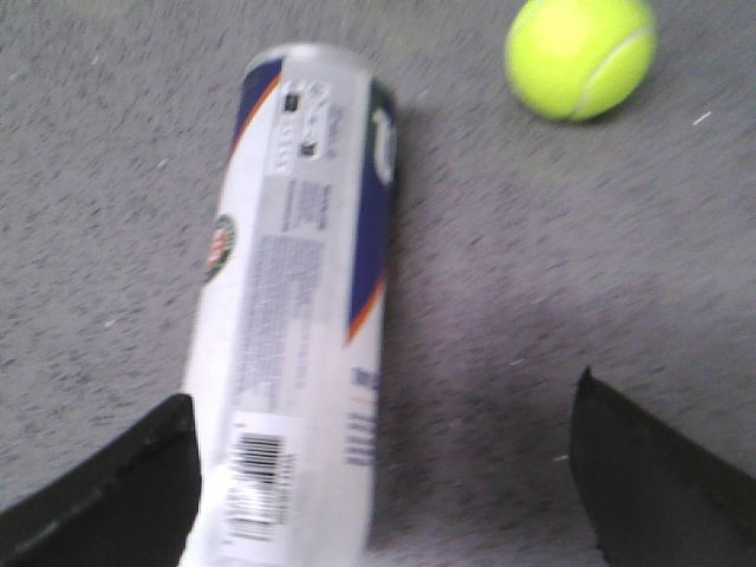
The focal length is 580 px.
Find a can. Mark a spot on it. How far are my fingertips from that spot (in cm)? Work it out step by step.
Where the fingertips would meet: pixel (389, 429), depth: about 11.7 cm
Can: pixel (281, 380), depth: about 20.2 cm
Ahead = object depth - fingertip depth = 20.2 - 11.7 = 8.5 cm
Right of the fingertips: about -3.5 cm
Down from the fingertips: about 0.7 cm
Straight-line distance = sqrt(ahead^2 + right^2 + down^2) = sqrt(8.5^2 + (-3.5)^2 + 0.7^2) = 9.2 cm
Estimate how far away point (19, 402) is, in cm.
28.2
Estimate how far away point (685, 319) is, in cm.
26.6
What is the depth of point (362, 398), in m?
0.220
